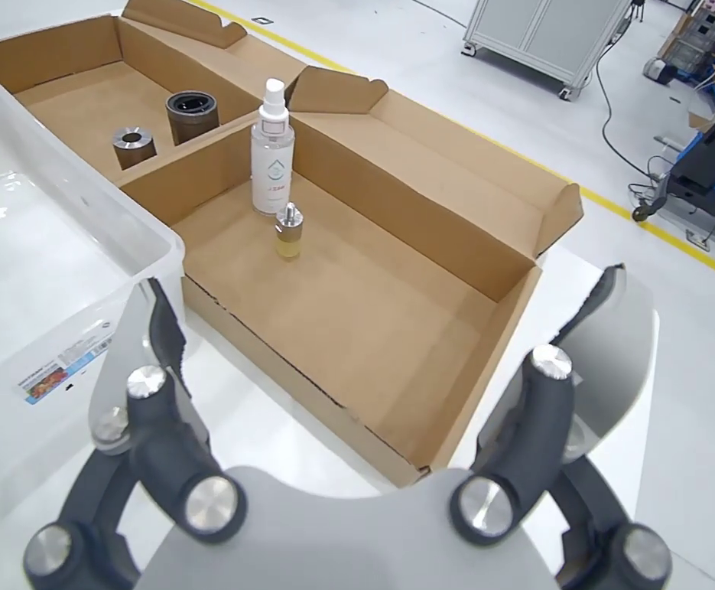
Q1. Say whether the spot at pixel x=413, y=179 is located less than 6.8 inches from the camera that shot this.
A1. Nope

Q2. Less than 10 inches between the lens and the spot at pixel x=252, y=81?
A2. Nope

Q3. the depth at the spot at pixel x=168, y=132? (in inches) Number only.
A3. 17.5

Q4. What's the range from the camera to the spot at pixel x=261, y=93? (in inches) Number only.
A4. 16.4

Q5. Camera-to-spot at pixel x=236, y=437 range? (in inches) Number only.
A5. 11.1

Q6. Please tell me the depth of the spot at pixel x=508, y=33 as seen from the camera. (in inches) Number only.
A6. 100.8

Q7. What's the depth to the spot at pixel x=296, y=214? (in inches) Number only.
A7. 13.3

